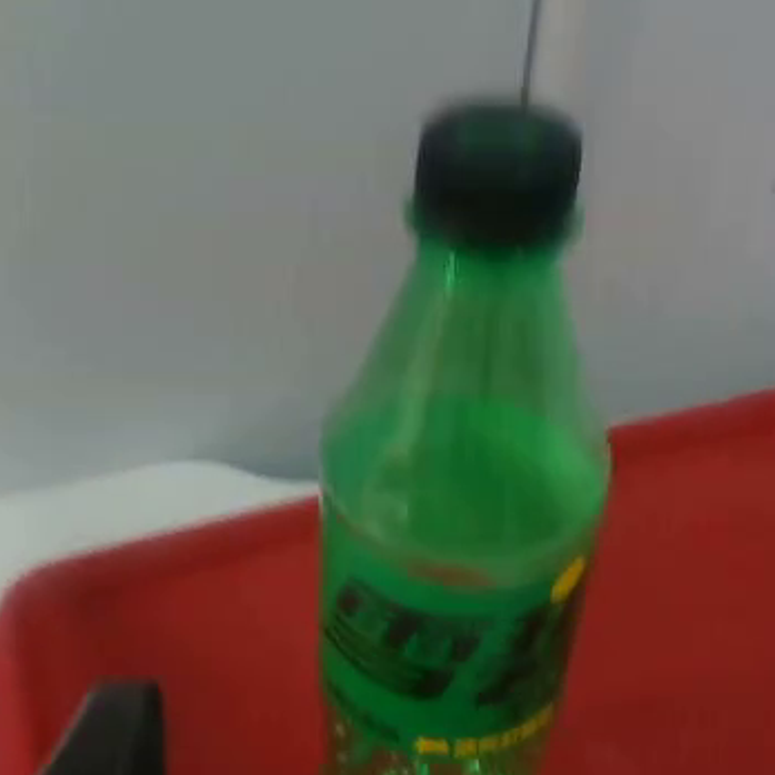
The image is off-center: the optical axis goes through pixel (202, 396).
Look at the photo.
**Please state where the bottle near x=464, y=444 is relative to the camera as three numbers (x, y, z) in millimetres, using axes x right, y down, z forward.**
[53, 10, 274]

